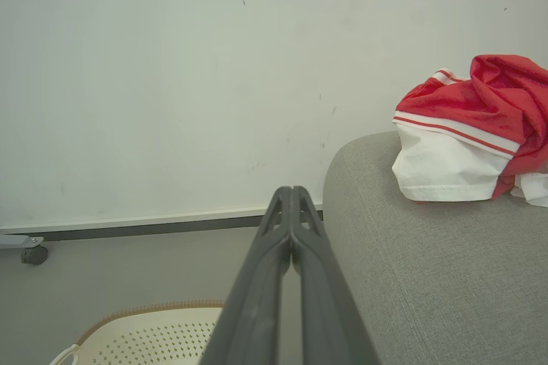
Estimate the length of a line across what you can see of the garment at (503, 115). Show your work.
Actual span ≈ 15.4 cm
Endpoints: (498, 195), (507, 55)
Apparent span = √((507 − 498)² + (195 − 55)²) = 140 px
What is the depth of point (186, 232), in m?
0.836
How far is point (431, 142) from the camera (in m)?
0.300
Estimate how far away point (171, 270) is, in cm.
71.9
